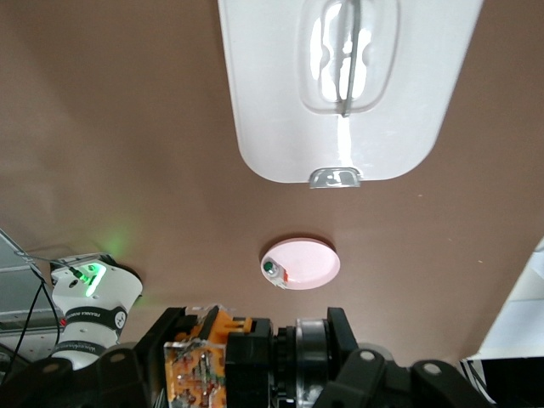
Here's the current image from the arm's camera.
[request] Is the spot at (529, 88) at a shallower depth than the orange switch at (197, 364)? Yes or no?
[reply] no
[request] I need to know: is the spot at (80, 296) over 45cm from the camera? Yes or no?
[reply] yes
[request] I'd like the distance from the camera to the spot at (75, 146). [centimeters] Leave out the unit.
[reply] 56.6
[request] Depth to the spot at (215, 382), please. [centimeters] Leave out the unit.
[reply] 12.2
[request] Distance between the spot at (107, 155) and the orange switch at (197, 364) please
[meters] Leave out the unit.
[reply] 0.550
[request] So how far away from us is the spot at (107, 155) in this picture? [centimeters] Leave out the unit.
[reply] 57.9
